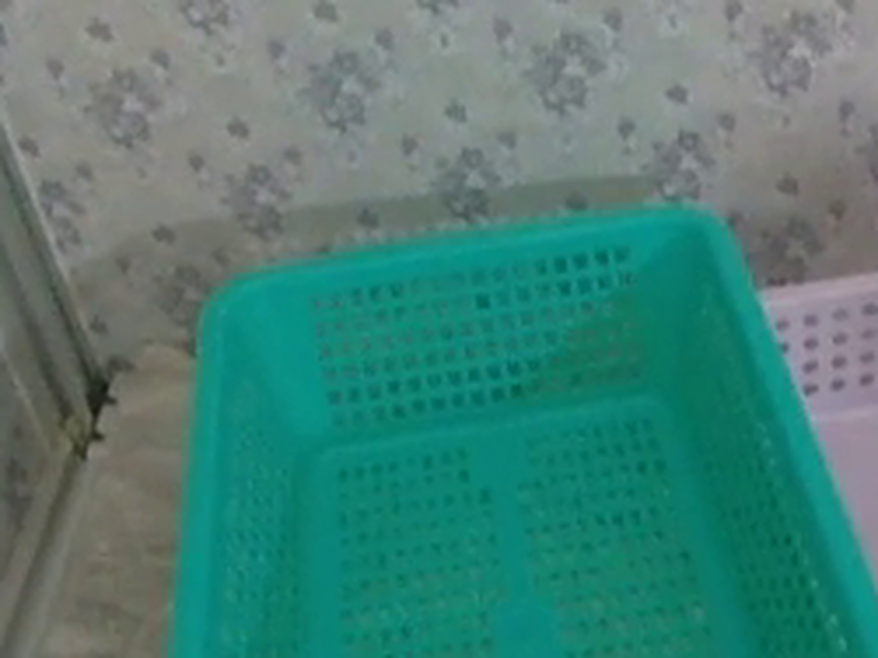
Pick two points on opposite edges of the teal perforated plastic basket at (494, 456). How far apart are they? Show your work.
Real size ≈ 26.2 cm
Opposite edges: (187, 523), (838, 502)
Apparent size = √((838 - 187)² + (523 - 502)²) = 651 px
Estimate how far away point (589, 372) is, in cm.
72.9
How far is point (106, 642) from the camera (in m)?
0.66
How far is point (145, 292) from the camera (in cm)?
79.5
